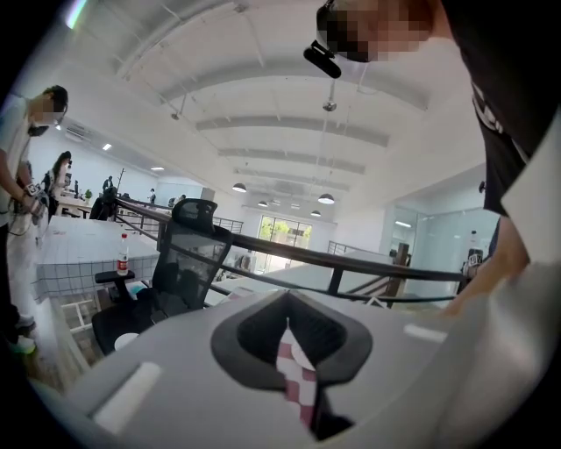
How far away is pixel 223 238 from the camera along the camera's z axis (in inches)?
25.32

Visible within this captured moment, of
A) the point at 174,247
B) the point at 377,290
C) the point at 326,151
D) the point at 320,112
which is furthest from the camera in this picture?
the point at 326,151

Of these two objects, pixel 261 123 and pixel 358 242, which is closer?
pixel 261 123

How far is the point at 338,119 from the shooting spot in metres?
2.413

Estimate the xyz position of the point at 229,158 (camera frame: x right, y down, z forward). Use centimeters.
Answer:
(-220.5, -268.6, 477.5)

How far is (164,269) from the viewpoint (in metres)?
0.605

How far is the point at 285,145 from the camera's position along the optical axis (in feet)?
12.646

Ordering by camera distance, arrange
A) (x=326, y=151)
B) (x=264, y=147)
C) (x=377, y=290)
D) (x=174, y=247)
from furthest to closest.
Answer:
1. (x=264, y=147)
2. (x=326, y=151)
3. (x=377, y=290)
4. (x=174, y=247)

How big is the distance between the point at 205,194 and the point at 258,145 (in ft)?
9.556

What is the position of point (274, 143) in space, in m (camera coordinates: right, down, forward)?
(-0.293, -2.608, 3.828)

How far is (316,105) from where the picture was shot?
2.187 metres

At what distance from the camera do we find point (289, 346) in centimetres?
34.3

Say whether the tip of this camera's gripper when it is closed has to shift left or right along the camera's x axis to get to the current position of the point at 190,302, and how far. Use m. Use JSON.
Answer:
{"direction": "left", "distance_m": 0.491}

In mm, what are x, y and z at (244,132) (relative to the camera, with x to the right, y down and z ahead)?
(-1206, -2791, 3443)

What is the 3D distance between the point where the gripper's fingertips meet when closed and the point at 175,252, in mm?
837

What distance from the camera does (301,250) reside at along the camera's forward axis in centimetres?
74.4

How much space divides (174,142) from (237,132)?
1.921 metres

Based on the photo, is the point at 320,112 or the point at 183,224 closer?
the point at 183,224

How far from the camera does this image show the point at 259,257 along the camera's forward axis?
23.026 ft

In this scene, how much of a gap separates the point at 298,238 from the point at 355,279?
399.0cm

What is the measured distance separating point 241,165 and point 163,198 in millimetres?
3744

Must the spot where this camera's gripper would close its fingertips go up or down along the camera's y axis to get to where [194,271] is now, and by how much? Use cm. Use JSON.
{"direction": "down", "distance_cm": 19.2}

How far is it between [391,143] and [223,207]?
6.366 m

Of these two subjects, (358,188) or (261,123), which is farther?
(358,188)

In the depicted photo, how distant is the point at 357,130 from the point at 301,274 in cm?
350.2

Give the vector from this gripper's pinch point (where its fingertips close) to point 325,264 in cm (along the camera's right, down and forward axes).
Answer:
(22.8, 17.1, 60.2)

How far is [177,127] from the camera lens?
8.862 ft
